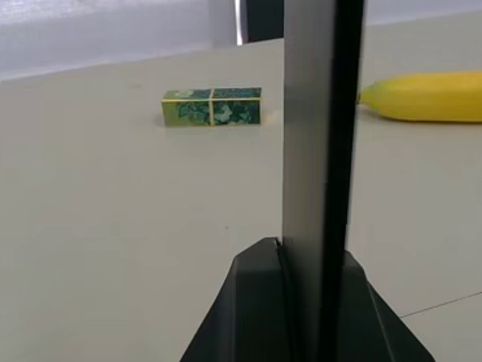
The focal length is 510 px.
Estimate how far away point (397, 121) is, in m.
0.362
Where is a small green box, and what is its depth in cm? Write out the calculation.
Position in the image: (222, 105)
Endpoints: (162, 108), (259, 105)
Size in pixels = sqrt((259 - 162)**2 + (108 - 105)**2) = 97 px
Real size ~ 7.1 cm
Depth = focal length * real size / size in pixels = 510 * 7.1 / 97 = 37.3 cm
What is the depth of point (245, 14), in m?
0.677
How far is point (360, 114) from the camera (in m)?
0.374
